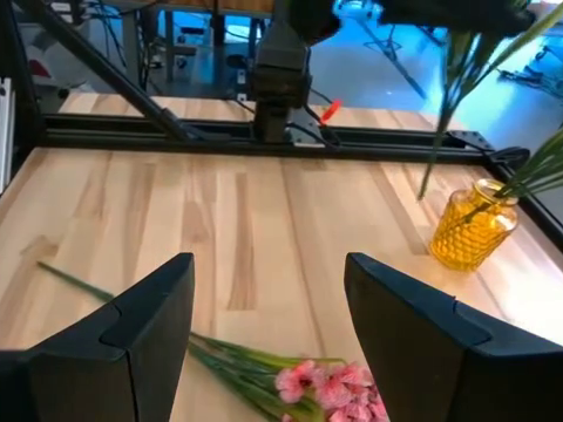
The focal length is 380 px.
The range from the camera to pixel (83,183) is 493 mm.
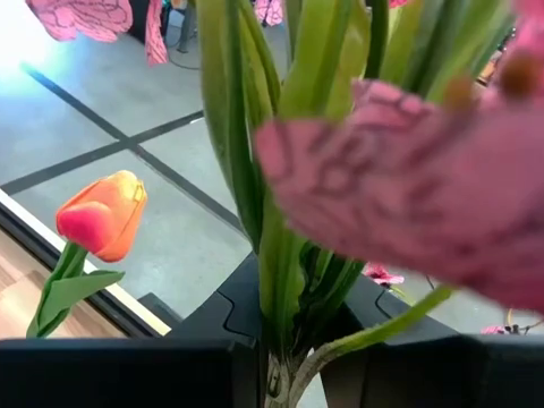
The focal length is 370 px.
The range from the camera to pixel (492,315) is 2068 mm.
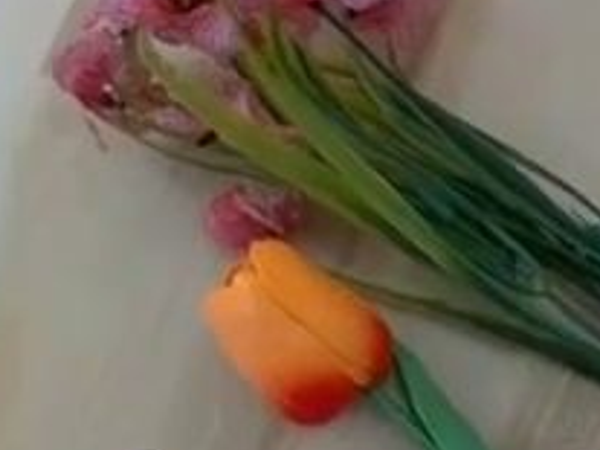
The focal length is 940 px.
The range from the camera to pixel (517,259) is 227 mm.
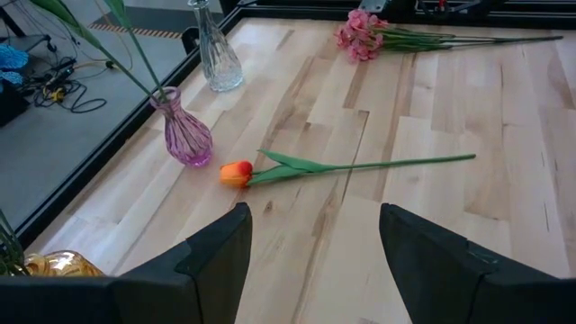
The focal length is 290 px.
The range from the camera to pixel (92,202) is 401 mm.
